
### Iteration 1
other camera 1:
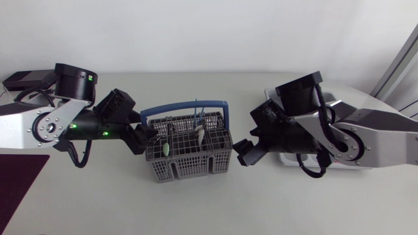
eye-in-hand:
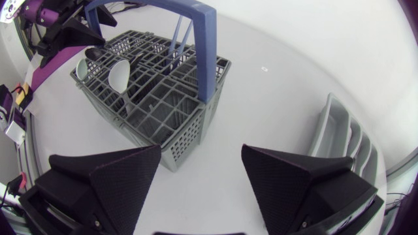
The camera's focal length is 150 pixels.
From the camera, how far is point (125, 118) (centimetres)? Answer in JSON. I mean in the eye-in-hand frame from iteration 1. {"value_cm": 13.1}

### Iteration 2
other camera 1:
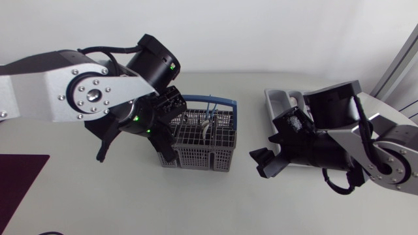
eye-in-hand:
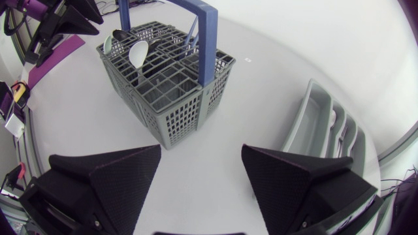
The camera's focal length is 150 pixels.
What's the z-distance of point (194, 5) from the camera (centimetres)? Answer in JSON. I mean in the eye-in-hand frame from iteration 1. {"value_cm": 8.3}
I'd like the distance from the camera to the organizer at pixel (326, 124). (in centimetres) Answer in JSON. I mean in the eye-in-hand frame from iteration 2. {"value_cm": 25.3}
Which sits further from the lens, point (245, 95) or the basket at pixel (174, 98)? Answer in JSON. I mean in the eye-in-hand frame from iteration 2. {"value": "point (245, 95)"}
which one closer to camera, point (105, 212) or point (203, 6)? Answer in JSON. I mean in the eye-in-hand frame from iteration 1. {"value": "point (105, 212)"}
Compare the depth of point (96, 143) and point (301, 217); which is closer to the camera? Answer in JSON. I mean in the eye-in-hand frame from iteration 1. {"value": "point (301, 217)"}
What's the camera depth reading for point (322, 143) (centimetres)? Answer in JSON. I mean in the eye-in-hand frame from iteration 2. {"value_cm": 22.7}
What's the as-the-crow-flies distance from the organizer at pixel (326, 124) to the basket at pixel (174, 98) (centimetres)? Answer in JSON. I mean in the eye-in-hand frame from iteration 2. {"value_cm": 33.3}
